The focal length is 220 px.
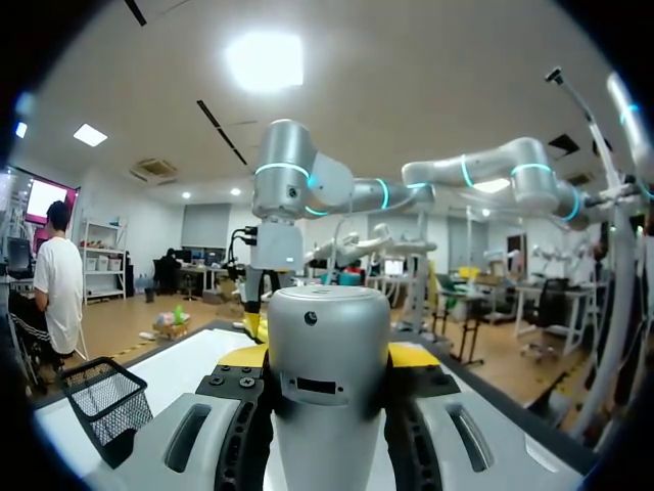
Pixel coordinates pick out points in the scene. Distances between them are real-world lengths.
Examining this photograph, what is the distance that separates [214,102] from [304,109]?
1035mm

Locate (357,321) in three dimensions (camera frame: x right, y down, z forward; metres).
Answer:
(0.008, 0.023, 0.070)

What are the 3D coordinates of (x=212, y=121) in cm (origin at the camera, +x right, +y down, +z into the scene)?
(-147.3, -161.7, 199.0)

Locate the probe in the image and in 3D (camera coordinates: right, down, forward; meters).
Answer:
[329, 339], at (-0.001, 0.029, 0.068)

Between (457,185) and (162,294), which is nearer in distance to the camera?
(457,185)

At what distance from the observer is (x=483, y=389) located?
0.253 meters

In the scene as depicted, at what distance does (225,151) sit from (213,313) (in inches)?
106.02

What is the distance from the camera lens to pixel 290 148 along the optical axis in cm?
34.5

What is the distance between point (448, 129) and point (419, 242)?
61.66 inches

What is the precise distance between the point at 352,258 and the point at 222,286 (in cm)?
269.4

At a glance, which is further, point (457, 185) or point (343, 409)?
point (457, 185)

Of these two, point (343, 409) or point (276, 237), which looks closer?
point (343, 409)

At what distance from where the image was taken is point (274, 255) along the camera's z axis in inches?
13.27

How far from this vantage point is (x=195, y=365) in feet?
1.006

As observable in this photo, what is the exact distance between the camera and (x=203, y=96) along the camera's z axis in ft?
5.023

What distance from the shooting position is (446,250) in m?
4.252

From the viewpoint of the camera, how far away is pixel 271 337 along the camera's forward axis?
78 mm

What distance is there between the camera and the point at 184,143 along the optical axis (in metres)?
2.325
